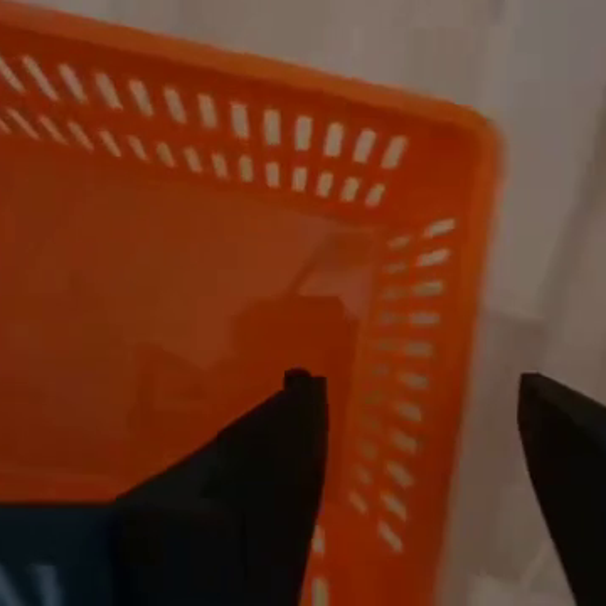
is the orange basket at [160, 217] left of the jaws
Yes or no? Yes
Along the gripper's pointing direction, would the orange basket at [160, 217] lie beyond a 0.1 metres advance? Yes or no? No
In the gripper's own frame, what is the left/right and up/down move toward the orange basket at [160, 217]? Left: 0.074 metres, up: 0.027 metres
